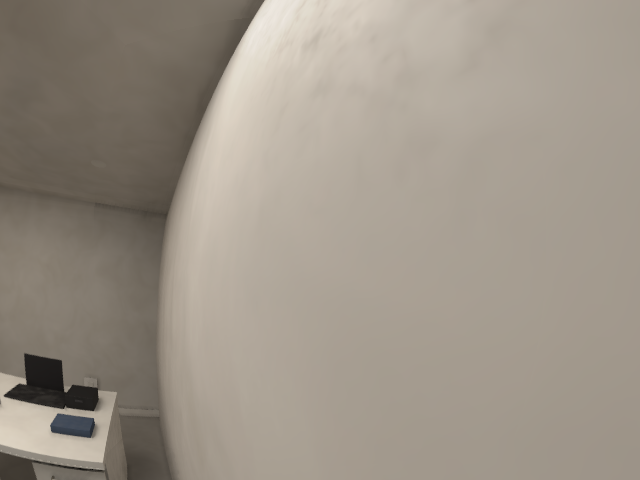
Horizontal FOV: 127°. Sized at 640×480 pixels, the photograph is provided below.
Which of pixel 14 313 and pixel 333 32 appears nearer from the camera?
pixel 333 32

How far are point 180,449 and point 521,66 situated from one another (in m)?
1.388

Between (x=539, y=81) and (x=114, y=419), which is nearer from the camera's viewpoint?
(x=539, y=81)

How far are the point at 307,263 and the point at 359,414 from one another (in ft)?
0.378

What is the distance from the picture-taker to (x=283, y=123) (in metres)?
0.306

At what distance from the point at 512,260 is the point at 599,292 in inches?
1.47

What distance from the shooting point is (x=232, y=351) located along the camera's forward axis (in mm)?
347

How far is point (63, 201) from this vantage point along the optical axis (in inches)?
103.95

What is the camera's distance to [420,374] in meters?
0.119

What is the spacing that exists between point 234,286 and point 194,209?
55.9cm

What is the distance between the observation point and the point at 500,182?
0.100 meters

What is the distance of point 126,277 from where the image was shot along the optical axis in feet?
9.930

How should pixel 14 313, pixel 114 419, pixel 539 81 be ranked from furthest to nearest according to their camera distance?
pixel 14 313
pixel 114 419
pixel 539 81

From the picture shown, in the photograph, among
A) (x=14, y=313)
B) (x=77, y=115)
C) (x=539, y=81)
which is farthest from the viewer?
(x=14, y=313)

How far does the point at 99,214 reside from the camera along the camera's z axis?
2.926m

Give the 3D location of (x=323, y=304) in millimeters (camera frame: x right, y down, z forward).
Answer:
(2, 44, 193)

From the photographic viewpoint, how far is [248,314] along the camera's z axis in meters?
0.310

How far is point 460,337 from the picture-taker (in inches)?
4.19

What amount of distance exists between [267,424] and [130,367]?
12.281 feet

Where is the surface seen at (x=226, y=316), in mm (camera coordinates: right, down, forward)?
(-132, 108, 384)

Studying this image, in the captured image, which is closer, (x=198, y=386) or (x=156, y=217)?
(x=198, y=386)

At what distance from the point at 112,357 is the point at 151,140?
8.968 ft

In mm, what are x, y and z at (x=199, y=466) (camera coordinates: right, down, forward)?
(-309, 581, 533)
